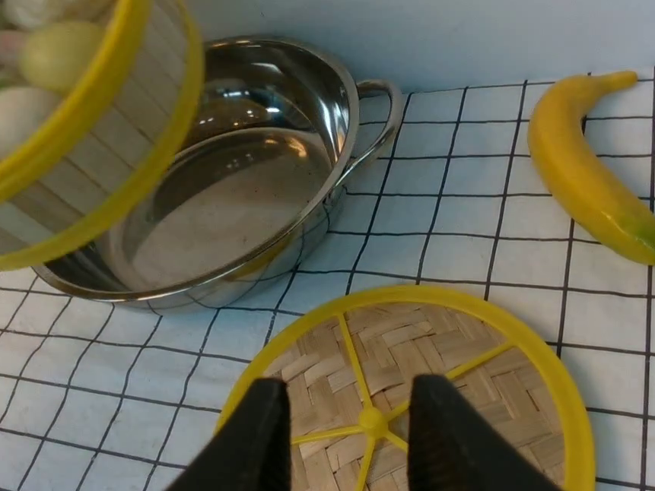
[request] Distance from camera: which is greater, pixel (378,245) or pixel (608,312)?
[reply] As for pixel (378,245) and pixel (608,312), the farther away is pixel (378,245).
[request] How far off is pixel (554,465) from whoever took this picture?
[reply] In camera coordinates, pixel (554,465) has a depth of 14.0 in.
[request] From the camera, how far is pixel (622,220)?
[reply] Pixel (622,220) is at a depth of 16.4 in.
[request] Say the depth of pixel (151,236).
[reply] Seen from the camera, pixel (151,236) lies at a depth of 22.9 in.
